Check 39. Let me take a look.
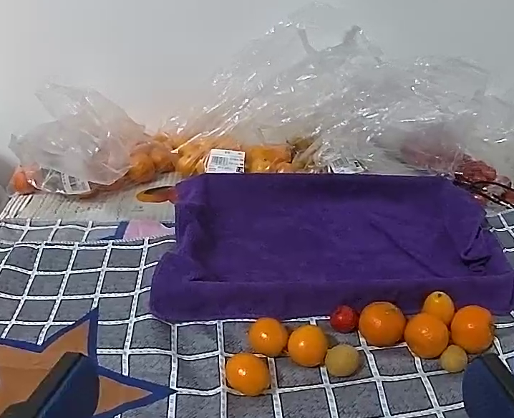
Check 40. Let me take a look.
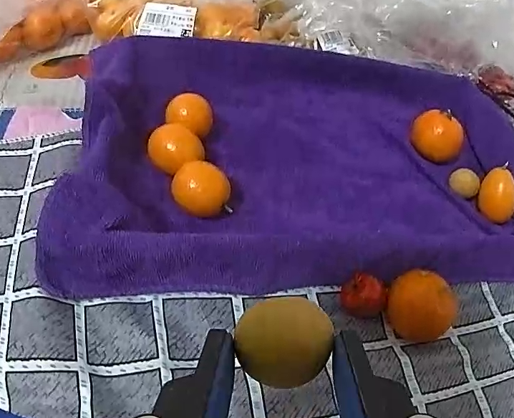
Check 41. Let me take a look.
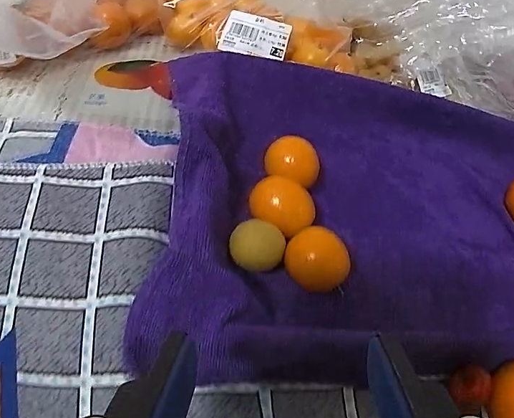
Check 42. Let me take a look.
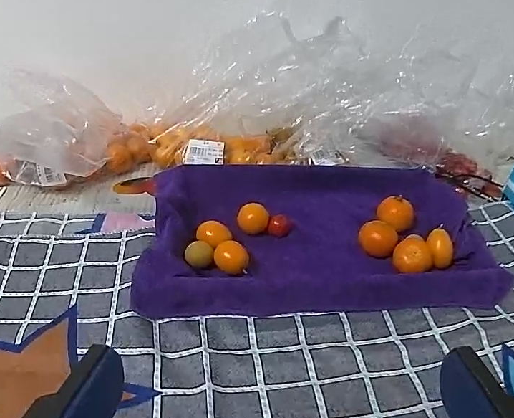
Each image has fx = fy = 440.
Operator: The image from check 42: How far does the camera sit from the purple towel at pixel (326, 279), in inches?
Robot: Approximately 14.9 inches
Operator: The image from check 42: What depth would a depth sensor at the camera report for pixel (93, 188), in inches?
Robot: Approximately 21.6 inches
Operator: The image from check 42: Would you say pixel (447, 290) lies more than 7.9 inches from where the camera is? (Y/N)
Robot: Y
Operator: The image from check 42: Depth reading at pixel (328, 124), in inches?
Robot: Approximately 22.3 inches
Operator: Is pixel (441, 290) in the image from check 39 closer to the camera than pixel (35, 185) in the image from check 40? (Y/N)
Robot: N
